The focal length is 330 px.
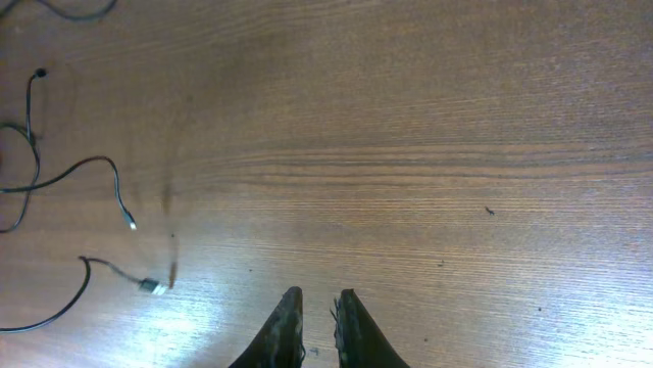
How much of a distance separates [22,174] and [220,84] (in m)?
0.394

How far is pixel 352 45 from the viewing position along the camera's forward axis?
0.322m

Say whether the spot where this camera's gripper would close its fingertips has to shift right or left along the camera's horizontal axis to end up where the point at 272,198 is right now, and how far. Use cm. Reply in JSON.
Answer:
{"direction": "left", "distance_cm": 5.5}

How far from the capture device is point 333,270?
34.0 cm

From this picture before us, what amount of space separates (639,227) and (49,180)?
69.8 centimetres

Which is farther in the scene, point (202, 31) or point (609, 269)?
point (202, 31)

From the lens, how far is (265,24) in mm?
355

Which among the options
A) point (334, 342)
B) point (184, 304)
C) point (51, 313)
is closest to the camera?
point (334, 342)

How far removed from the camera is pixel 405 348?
31.7cm

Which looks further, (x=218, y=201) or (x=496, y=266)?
(x=218, y=201)

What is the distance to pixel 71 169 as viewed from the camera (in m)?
0.475

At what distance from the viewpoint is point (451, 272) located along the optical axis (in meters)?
0.299

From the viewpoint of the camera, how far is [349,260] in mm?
333

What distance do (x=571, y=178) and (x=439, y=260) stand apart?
0.412ft

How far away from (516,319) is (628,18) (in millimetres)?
250

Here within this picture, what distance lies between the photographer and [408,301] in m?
0.314

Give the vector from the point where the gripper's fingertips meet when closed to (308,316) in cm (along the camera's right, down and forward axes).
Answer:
(-1.6, 10.6, 25.7)

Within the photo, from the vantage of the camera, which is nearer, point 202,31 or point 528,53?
point 528,53

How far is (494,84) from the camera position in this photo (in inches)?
11.03

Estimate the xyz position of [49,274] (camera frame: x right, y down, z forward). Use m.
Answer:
(-0.421, 0.139, 0.503)

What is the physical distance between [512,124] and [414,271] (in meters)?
0.155

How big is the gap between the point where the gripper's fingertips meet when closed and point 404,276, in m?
0.238

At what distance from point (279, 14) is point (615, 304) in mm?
398

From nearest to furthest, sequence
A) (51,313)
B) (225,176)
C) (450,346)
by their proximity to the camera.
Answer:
(450,346) → (225,176) → (51,313)

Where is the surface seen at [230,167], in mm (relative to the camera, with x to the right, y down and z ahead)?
(-107, -19, 378)

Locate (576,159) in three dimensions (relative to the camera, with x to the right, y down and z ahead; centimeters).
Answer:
(20.2, -1.9, 26.2)

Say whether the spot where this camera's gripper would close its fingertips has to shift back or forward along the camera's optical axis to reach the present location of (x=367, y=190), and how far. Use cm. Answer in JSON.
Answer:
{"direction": "forward", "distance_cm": 22.8}
